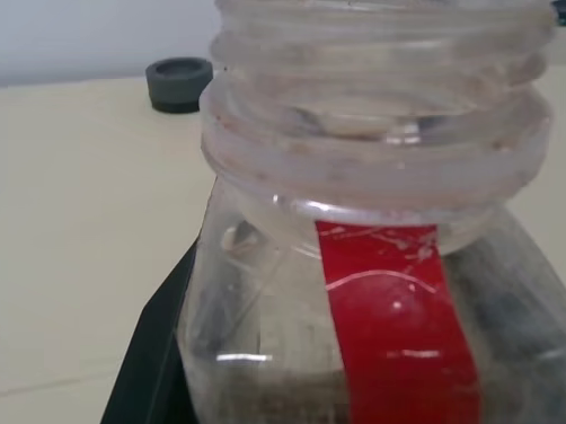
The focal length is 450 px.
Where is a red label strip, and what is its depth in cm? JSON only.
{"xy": [413, 382], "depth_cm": 6.1}
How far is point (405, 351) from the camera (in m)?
0.07
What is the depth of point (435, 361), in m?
0.06
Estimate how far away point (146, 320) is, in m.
0.08
